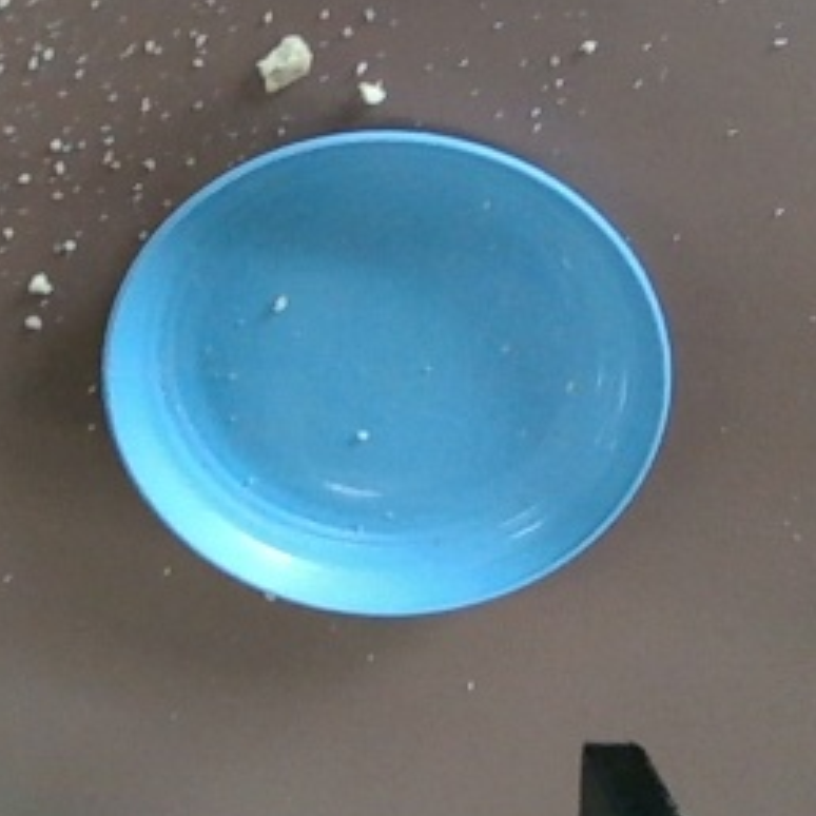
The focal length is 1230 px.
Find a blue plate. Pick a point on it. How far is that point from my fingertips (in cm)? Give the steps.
Where the fingertips would meet: pixel (224, 771), depth: about 16.4 cm
Blue plate: pixel (387, 365), depth: about 44.5 cm
Ahead = object depth - fingertip depth = 44.5 - 16.4 = 28.1 cm
Right of the fingertips: about 4.2 cm
Down from the fingertips: about -4.1 cm
Straight-line distance = sqrt(ahead^2 + right^2 + down^2) = sqrt(28.1^2 + 4.2^2 + (-4.1)^2) = 28.7 cm
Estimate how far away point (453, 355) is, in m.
0.442
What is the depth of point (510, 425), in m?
0.453
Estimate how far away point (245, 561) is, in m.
0.470
